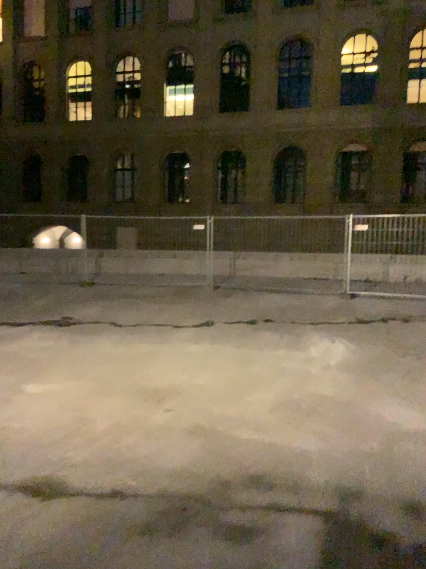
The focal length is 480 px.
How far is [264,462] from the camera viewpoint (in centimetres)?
329

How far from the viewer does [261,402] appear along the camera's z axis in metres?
4.45

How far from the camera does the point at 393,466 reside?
3.18 metres

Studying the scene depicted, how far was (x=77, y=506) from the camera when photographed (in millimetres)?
2773

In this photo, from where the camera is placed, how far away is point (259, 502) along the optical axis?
279cm

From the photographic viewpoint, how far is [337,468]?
318 centimetres

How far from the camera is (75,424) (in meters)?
3.93

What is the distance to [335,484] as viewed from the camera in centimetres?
297

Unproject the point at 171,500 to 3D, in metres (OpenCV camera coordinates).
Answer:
(-0.25, 1.32, 2.83)

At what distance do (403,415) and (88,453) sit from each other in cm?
258

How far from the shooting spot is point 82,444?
3582 mm

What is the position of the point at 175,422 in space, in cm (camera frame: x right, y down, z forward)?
(-31, 121, 400)

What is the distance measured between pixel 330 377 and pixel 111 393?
224 centimetres

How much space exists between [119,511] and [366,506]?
141 cm

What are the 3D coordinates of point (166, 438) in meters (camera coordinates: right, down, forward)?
(-0.36, 1.24, 3.70)
